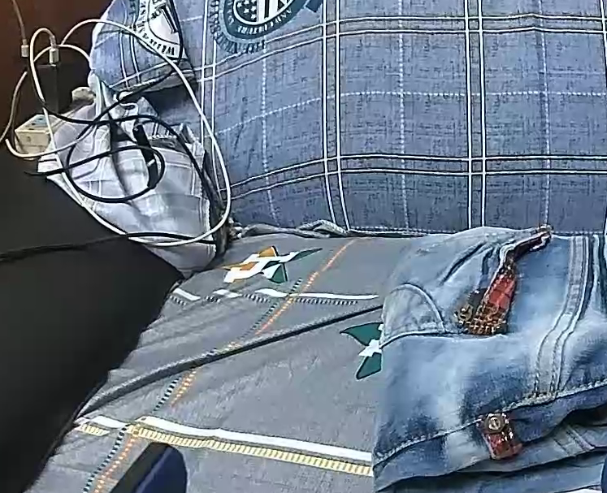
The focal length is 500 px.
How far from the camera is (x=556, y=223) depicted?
0.487 metres

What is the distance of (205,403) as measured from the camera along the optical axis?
0.344m

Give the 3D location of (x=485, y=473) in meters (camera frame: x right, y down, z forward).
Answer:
(0.093, 0.119, 0.230)

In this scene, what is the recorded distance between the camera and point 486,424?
0.656ft

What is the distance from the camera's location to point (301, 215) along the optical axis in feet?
1.891

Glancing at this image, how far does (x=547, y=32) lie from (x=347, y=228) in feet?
1.021

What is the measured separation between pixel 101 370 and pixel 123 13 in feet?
1.399

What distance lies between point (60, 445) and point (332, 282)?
11.06 inches

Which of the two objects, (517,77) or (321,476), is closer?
(321,476)

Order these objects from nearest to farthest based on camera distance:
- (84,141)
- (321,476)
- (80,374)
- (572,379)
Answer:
(572,379), (321,476), (80,374), (84,141)

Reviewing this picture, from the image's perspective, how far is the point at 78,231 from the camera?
44.9 centimetres

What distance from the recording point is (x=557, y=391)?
0.191m

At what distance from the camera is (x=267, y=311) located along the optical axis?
1.433ft

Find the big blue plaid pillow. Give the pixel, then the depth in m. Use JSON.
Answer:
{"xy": [521, 67], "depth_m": 0.457}

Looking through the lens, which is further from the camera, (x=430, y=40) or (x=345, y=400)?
(x=430, y=40)

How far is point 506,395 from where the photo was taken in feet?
0.651

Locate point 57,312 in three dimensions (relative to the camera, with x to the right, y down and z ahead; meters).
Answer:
(-0.210, 0.049, 0.383)

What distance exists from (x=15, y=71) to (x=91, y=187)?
0.265 m
